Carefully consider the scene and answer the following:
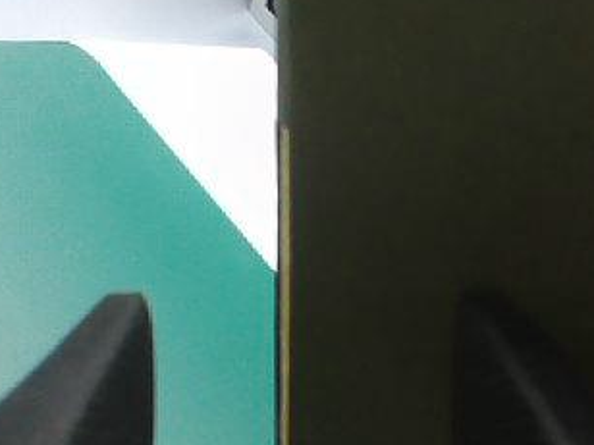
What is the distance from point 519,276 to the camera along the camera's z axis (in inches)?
4.64

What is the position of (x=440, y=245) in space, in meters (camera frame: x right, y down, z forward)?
(0.018, 0.003, 0.119)

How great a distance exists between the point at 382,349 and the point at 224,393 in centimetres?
61.4

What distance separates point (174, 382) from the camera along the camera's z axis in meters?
0.693

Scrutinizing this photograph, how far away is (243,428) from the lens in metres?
0.715

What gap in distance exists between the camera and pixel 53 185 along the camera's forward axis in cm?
75.3

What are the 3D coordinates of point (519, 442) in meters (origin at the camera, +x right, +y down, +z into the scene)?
(0.021, 0.021, 0.093)

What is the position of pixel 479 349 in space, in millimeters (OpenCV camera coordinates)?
(20, 14, 106)

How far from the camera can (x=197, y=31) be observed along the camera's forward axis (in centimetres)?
390.0

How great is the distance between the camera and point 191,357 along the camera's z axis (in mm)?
727

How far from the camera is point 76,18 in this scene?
3199 millimetres

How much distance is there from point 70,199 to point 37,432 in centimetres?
69.0

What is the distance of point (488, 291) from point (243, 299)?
726 millimetres

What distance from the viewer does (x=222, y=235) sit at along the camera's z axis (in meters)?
0.888

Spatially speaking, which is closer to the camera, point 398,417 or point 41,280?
point 398,417

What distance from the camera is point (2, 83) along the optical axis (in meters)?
0.808

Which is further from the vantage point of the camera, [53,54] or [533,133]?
[53,54]

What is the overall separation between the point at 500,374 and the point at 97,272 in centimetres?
64.1

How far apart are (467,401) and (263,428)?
24.95 inches

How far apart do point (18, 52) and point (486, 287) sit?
0.810 metres
